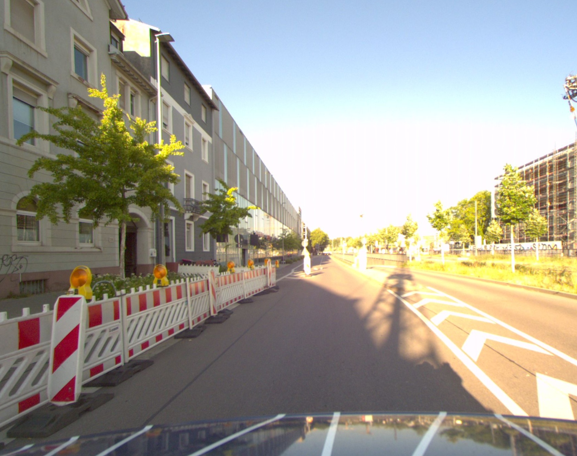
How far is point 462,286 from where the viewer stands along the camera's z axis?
1260 cm

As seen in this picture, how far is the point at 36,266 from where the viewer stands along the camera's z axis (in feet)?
41.7

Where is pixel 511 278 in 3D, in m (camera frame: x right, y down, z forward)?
(9.75, 2.15, 12.17)

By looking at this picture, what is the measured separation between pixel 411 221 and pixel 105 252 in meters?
29.9

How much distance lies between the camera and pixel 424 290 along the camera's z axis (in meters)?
11.9

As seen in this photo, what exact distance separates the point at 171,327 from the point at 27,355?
8.74 feet

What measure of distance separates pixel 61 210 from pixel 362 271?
59.9 feet

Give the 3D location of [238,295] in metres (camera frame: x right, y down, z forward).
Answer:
(-1.48, 2.15, 10.09)

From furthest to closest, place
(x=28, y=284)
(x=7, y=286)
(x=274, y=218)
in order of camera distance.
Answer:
(x=274, y=218), (x=28, y=284), (x=7, y=286)

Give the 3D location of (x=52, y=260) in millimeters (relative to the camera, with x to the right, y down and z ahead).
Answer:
(-8696, 1321, 13371)

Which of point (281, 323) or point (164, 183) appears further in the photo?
point (164, 183)

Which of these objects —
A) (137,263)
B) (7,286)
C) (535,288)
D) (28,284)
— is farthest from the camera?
(137,263)

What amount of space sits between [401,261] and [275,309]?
28.6 meters

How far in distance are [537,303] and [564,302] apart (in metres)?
0.85

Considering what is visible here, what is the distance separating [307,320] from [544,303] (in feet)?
22.7

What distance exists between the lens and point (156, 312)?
548 cm

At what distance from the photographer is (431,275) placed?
19252 millimetres

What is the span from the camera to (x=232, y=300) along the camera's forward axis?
951 centimetres

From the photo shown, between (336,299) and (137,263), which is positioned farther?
(137,263)

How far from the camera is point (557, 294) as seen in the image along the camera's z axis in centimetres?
839

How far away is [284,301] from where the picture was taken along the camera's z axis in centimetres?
1097

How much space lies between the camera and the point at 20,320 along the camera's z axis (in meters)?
8.94

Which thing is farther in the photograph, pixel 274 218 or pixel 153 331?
pixel 274 218
